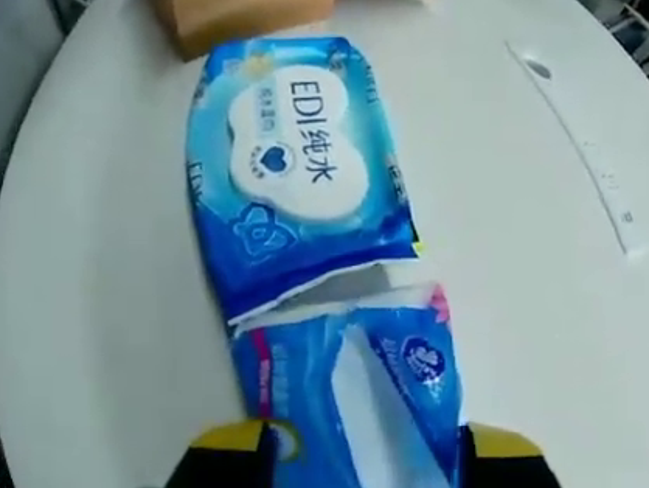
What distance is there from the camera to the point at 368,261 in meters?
0.154

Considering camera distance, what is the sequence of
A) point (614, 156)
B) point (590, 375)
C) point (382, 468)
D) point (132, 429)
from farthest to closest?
point (614, 156)
point (590, 375)
point (132, 429)
point (382, 468)

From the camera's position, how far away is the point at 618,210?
236 mm

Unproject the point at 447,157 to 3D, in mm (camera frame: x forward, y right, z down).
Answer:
(227, 90, -66)

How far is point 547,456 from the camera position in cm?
14.9

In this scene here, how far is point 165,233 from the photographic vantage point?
0.611 ft

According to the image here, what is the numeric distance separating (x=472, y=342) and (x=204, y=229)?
0.165m

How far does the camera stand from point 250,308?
0.146 meters

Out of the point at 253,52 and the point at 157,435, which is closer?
the point at 157,435

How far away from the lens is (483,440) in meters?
0.077

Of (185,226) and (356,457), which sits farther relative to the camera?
(185,226)

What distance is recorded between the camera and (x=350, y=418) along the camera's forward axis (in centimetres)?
9.9

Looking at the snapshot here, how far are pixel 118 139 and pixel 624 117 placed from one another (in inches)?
24.82

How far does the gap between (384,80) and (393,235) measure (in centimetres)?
16.6

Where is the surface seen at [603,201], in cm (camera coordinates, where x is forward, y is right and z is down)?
(23.6, 27.2, -5.1)

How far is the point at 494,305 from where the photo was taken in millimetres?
187

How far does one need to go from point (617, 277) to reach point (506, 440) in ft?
0.808

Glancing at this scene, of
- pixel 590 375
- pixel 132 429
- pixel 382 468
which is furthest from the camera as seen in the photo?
pixel 590 375

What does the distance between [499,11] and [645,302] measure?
45.5 centimetres

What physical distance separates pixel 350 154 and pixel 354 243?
2.05 inches

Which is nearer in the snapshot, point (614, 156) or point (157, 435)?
point (157, 435)

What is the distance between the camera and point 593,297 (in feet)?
0.643

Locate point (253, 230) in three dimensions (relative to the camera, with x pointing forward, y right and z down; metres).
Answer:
(0.158, -0.035, -0.007)
